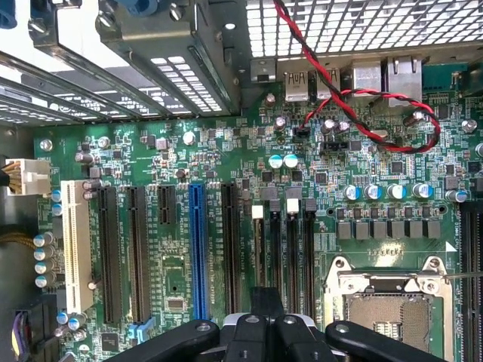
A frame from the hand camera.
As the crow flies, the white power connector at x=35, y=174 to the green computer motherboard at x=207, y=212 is 111 mm.
